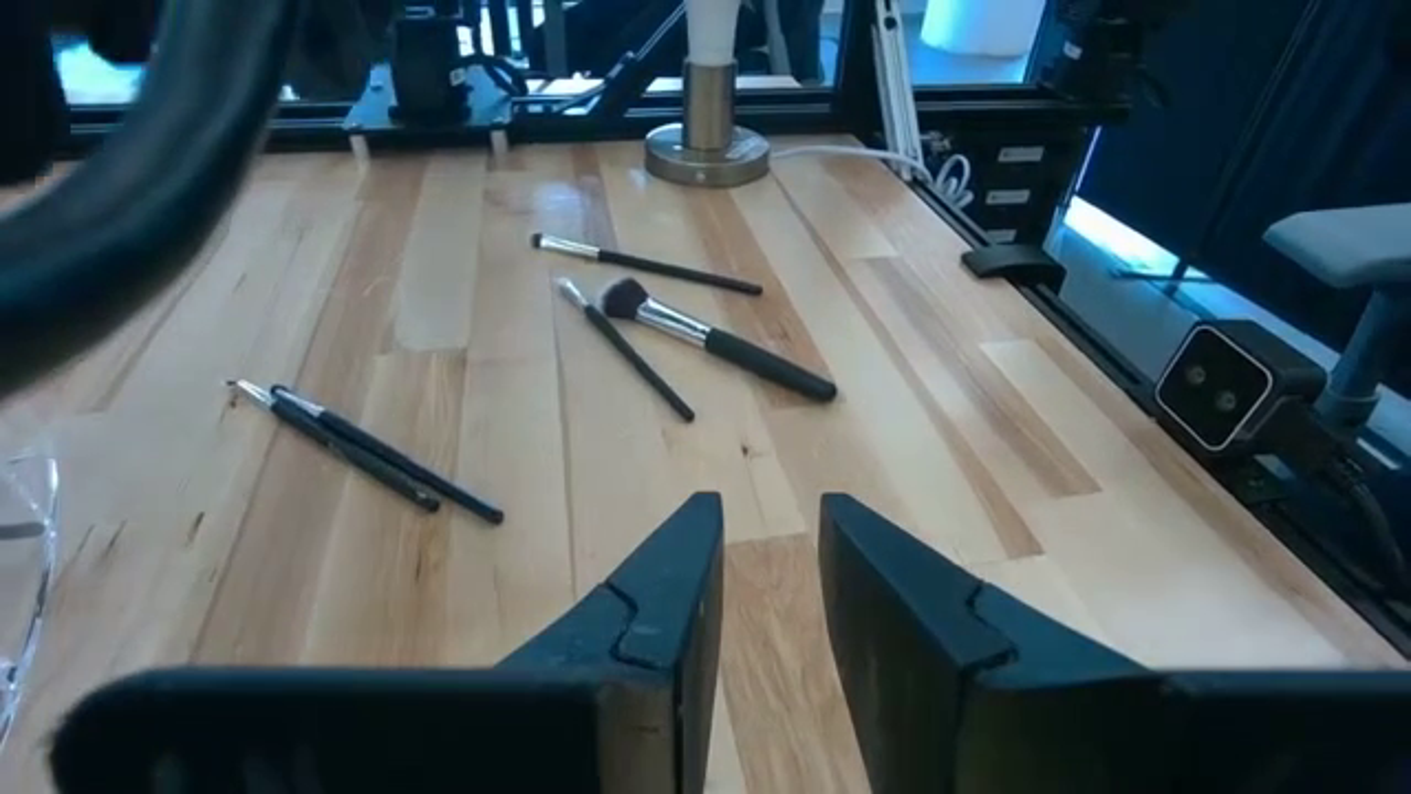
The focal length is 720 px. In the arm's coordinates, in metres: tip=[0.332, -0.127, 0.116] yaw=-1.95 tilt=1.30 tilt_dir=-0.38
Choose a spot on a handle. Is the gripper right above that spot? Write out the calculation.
Handle: at (728, 345)
Spot straight below the gripper: below the image
Offset right in the image: about -0.003 m
Offset up in the image: about 0.228 m
Image right, in the arm's axes = (cos(yaw), sin(yaw)) = (cos(-1.95), sin(-1.95)) = (-0.370, -0.929)
Image up, in the arm's axes = (-sin(yaw), cos(yaw)) = (0.929, -0.370)
Move = offset right * image right + offset up * image up = -0.003 * (-0.370, -0.929) + 0.228 * (0.929, -0.370) = (0.213, -0.082) m
New position = tip + move = (0.332, -0.127) + (0.213, -0.082) = (0.545, -0.209) m
Length of the move = sqrt(0.213^2 + (-0.082)^2) = 0.228 m
Lined up (within 0.02 m)? 0.228 >= 0.02, so no
